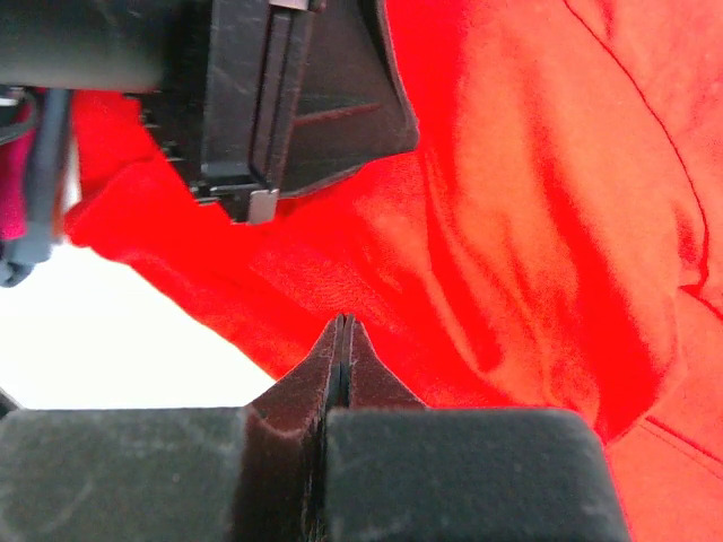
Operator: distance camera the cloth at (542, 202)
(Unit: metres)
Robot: 0.173 m
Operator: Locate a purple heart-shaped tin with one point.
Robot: I can't spot any purple heart-shaped tin.
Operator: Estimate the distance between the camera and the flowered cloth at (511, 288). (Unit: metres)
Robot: No flowered cloth in view, so I can't say.
